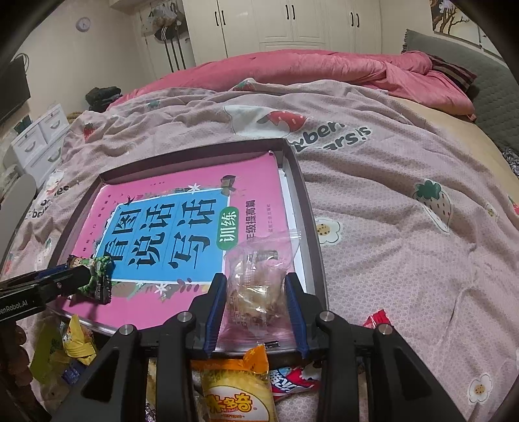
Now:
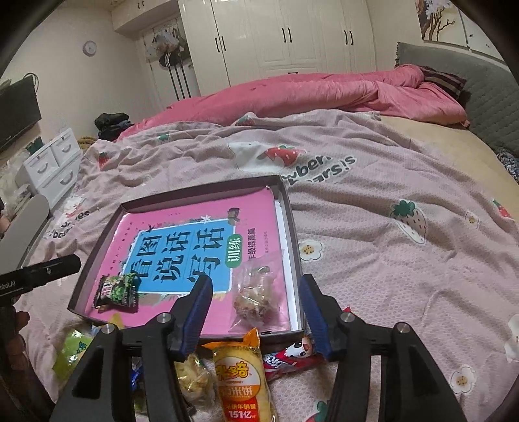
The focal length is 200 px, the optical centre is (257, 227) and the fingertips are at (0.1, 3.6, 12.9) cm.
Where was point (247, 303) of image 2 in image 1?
[248, 308]
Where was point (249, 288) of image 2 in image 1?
[253, 287]
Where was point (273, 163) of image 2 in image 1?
[276, 128]
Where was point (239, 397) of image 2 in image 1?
out of view
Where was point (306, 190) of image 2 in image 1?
[317, 159]
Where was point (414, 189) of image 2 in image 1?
[438, 170]
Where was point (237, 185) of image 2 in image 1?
[234, 149]
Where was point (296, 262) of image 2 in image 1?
[312, 246]
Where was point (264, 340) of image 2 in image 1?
[271, 355]
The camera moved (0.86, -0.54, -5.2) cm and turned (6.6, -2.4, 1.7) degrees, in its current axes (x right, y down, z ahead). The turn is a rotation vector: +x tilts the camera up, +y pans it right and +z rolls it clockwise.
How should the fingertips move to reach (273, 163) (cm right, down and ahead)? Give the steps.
In image 1: (276, 128)
Lens distortion: small
With the camera's turn undone = (276, 128) rotated by (-6.6, 2.4, -1.7) degrees = (281, 154)
Parallax in y = 154 - 163 = -9 px, too small to triangulate
Depth: about 34.9 cm
Right of the camera: about 2.9 cm
Down from the camera: about -11.6 cm
From the fingertips = (right, down, depth) - fingertips = (2.9, -11.6, 34.9) - (0.1, 3.6, 12.9) = (2.8, -15.2, 22.0) cm
Between the fingers? no
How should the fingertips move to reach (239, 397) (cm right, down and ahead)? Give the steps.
In image 1: out of view, so can't triangulate
Depth: about 9.9 cm
Right of the camera: about -1.2 cm
Down from the camera: about 11.6 cm
From the fingertips = (right, down, depth) - fingertips = (-1.2, 11.6, 9.9) - (0.1, 3.6, 12.9) = (-1.3, 8.0, -3.0) cm
Between the fingers? no
